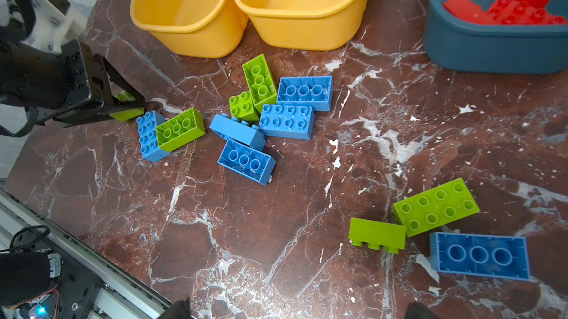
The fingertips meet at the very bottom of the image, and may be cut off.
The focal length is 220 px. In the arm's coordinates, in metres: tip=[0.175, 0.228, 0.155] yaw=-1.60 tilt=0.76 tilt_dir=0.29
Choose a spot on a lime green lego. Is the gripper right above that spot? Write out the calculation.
Lime green lego: pixel (445, 203)
Where the gripper would land: (332, 272)
Offset right in the image: about 0.108 m
Offset up in the image: about 0.059 m
Image right, in the arm's axes = (cos(yaw), sin(yaw)) = (cos(-1.60), sin(-1.60)) = (-0.029, -1.000)
Image up, in the arm's axes = (-sin(yaw), cos(yaw)) = (1.000, -0.029)
Move = offset right * image right + offset up * image up = 0.108 * (-0.029, -1.000) + 0.059 * (1.000, -0.029) = (0.056, -0.110) m
Target = tip + move = (0.175, 0.228) + (0.056, -0.110) = (0.231, 0.118) m
Length of the move = sqrt(0.056^2 + (-0.110)^2) = 0.123 m
Lined up (within 0.02 m)? 0.123 >= 0.02, so no
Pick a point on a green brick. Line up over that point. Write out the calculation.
Green brick: pixel (178, 131)
Where the gripper would land: (332, 272)
Offset right in the image: about -0.197 m
Offset up in the image: about 0.169 m
Image right, in the arm's axes = (cos(yaw), sin(yaw)) = (cos(-1.60), sin(-1.60)) = (-0.029, -1.000)
Image up, in the arm's axes = (-sin(yaw), cos(yaw)) = (1.000, -0.029)
Move = offset right * image right + offset up * image up = -0.197 * (-0.029, -1.000) + 0.169 * (1.000, -0.029) = (0.175, 0.192) m
Target = tip + move = (0.175, 0.228) + (0.175, 0.192) = (0.350, 0.420) m
Length of the move = sqrt(0.175^2 + 0.192^2) = 0.260 m
Lined up already (within 0.02 m)? 0.260 >= 0.02, so no
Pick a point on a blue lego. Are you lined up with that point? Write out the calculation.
Blue lego: pixel (488, 256)
Where the gripper would land: (332, 272)
Offset right in the image: about 0.135 m
Offset up in the image: about 0.016 m
Image right, in the arm's axes = (cos(yaw), sin(yaw)) = (cos(-1.60), sin(-1.60)) = (-0.029, -1.000)
Image up, in the arm's axes = (-sin(yaw), cos(yaw)) = (1.000, -0.029)
Move = offset right * image right + offset up * image up = 0.135 * (-0.029, -1.000) + 0.016 * (1.000, -0.029) = (0.012, -0.135) m
Target = tip + move = (0.175, 0.228) + (0.012, -0.135) = (0.187, 0.093) m
Length of the move = sqrt(0.012^2 + (-0.135)^2) = 0.136 m
Lined up (within 0.02 m)? 0.136 >= 0.02, so no
